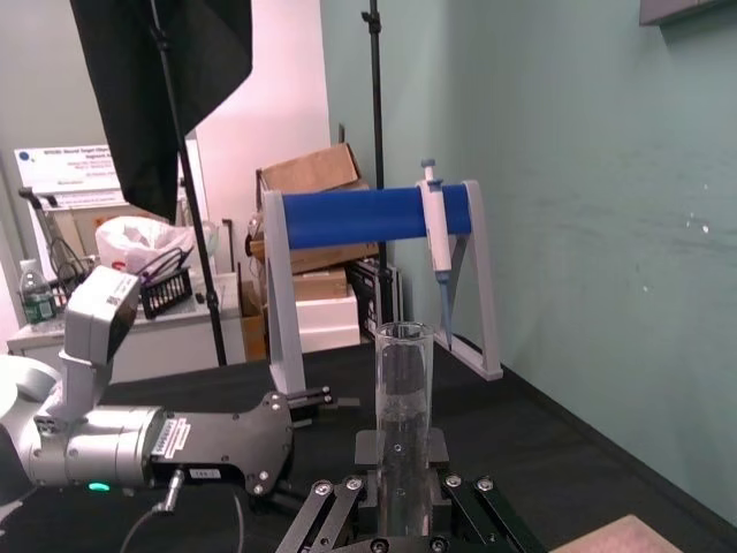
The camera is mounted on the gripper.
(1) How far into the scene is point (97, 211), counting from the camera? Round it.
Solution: 63 inches
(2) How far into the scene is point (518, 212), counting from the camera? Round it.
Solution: 41 inches
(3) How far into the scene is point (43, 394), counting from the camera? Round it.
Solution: 14 inches
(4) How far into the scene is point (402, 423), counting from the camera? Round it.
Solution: 6 inches
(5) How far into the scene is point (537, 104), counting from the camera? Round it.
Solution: 37 inches
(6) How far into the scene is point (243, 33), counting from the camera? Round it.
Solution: 44 inches
